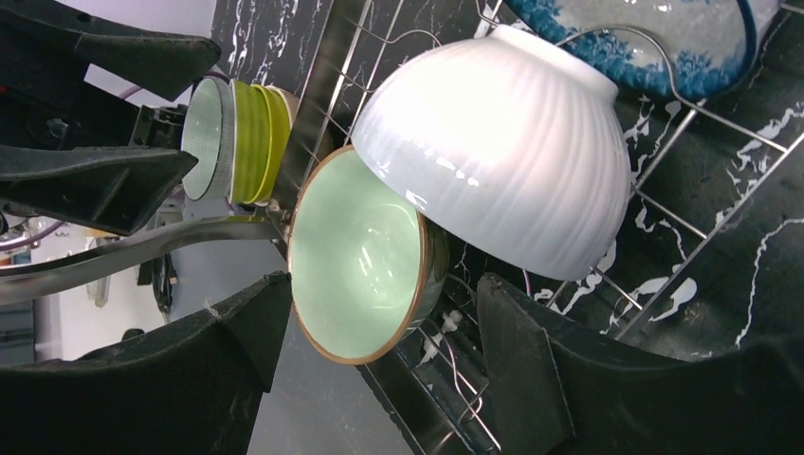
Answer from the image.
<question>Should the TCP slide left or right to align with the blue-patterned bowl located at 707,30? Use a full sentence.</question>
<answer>Compared with the jaws, the blue-patterned bowl located at 707,30 is off to the right.</answer>
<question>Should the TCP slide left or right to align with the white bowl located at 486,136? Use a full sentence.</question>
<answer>Compared with the jaws, the white bowl located at 486,136 is off to the right.</answer>
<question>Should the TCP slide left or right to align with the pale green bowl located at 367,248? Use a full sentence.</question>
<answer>Compared with the jaws, the pale green bowl located at 367,248 is off to the left.</answer>
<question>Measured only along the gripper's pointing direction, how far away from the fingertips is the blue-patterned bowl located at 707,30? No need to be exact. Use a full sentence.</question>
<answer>The remaining forward travel before the fingers are even with the blue-patterned bowl located at 707,30 is 7 cm.</answer>
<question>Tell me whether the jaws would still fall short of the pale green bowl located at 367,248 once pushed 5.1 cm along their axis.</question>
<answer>yes</answer>
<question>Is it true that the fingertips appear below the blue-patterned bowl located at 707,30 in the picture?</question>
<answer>Yes.</answer>
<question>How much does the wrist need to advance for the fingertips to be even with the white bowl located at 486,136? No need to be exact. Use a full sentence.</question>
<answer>Along the gripper's pointing direction, the white bowl located at 486,136 lies ahead of the fingertips by 2 cm.</answer>
